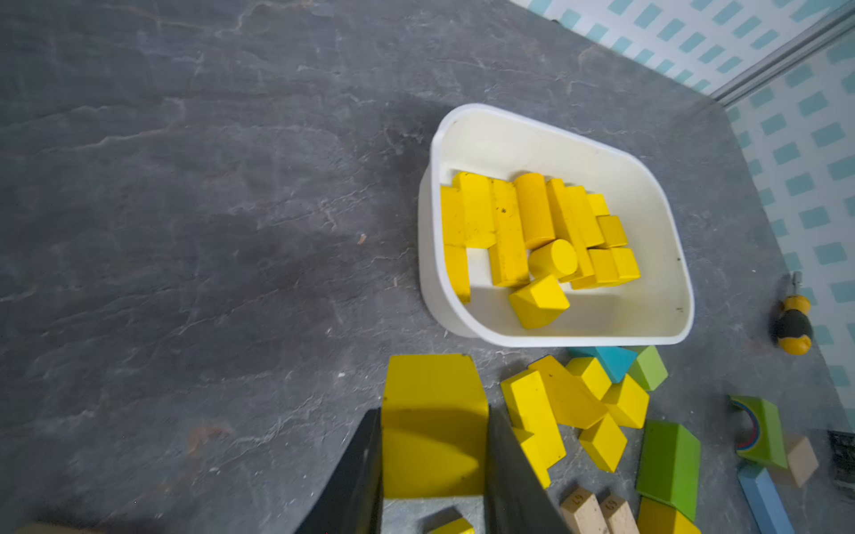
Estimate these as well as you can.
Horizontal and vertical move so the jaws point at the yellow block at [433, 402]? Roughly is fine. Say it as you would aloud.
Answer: right by one millimetre, up by eighteen millimetres
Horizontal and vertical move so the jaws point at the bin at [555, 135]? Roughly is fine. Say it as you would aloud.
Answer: right by one hundred three millimetres, up by sixty-three millimetres
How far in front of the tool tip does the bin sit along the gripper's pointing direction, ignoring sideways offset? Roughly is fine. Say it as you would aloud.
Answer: two hundred millimetres
